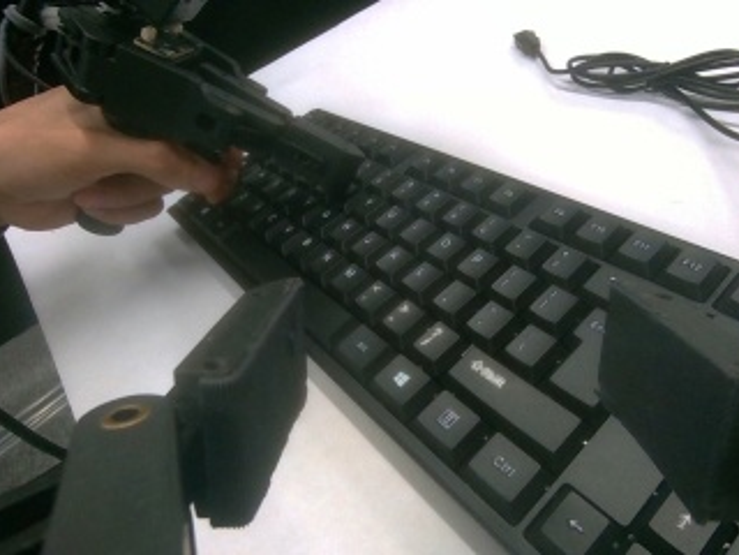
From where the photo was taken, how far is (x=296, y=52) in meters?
0.531

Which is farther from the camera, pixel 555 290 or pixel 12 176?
pixel 12 176

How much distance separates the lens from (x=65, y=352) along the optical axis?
0.925 ft

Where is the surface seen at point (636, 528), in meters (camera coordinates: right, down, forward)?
(0.069, 0.065, 0.123)

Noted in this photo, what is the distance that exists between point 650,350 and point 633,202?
0.176 metres

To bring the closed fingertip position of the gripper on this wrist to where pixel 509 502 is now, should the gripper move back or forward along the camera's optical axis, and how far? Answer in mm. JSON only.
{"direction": "forward", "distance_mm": 25}

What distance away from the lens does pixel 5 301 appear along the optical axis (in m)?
1.245

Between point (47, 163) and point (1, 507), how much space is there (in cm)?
21.8

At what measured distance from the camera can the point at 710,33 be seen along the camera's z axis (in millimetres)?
314

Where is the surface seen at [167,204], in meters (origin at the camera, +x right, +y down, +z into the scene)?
(-0.141, -0.051, 0.364)

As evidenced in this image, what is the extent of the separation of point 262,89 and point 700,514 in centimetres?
25.9

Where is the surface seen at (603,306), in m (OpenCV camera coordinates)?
(0.083, 0.010, 0.171)

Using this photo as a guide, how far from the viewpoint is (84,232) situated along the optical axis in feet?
1.228

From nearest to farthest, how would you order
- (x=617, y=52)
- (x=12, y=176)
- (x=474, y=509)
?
(x=474, y=509) → (x=12, y=176) → (x=617, y=52)

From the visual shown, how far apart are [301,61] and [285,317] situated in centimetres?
47.6

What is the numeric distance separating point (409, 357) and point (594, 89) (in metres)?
0.231

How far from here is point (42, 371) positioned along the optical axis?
1286mm

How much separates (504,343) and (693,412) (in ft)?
0.354

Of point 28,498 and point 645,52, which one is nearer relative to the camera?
point 28,498

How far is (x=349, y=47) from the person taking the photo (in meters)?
0.496

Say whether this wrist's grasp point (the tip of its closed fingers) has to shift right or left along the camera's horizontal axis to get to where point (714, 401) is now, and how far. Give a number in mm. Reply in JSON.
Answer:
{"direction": "right", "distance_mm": 29}

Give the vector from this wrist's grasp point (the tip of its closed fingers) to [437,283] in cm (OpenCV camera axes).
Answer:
(1.0, -0.4, 9.2)

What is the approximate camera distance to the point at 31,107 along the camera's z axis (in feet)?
0.802

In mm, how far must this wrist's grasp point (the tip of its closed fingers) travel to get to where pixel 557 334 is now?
76

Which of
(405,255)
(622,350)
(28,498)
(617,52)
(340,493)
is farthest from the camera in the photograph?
(617,52)

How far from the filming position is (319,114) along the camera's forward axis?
35.3 cm

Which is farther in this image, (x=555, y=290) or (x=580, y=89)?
(x=580, y=89)
